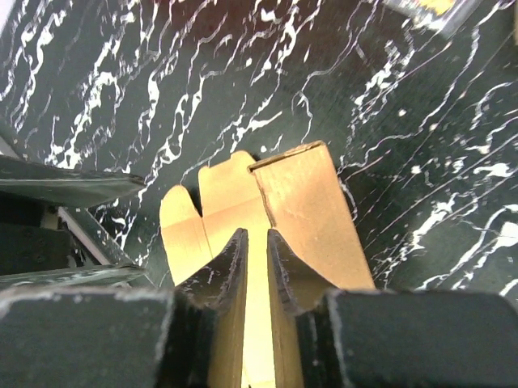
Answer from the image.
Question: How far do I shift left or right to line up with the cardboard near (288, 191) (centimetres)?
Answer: right 1.8 centimetres

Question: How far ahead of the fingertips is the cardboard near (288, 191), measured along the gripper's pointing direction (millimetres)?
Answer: 49 millimetres

